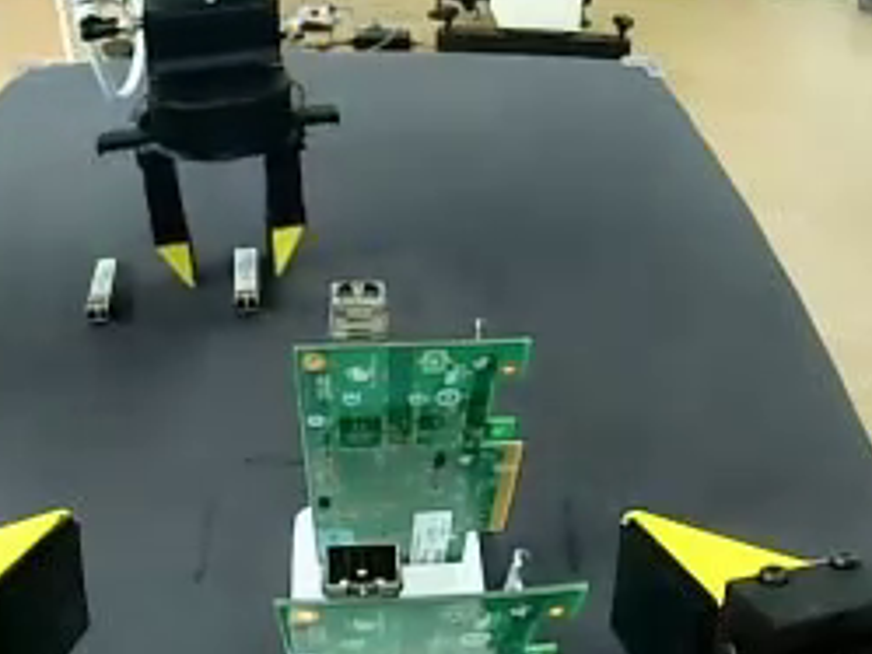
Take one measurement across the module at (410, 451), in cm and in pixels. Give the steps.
Actual size ≈ 6.6 cm
Endpoints: (306, 451), (520, 451)
Size in pixels = 520 − 306 = 214 px
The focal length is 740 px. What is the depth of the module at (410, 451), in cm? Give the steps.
Distance = focal length × actual size / size in pixels = 740 × 6.6 / 214 = 22.8 cm
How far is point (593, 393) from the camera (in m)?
0.375
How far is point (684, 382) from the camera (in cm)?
37.9
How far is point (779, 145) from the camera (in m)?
2.168
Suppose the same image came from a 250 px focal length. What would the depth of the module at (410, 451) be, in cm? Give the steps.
Distance = focal length × actual size / size in pixels = 250 × 6.6 / 214 = 7.7 cm
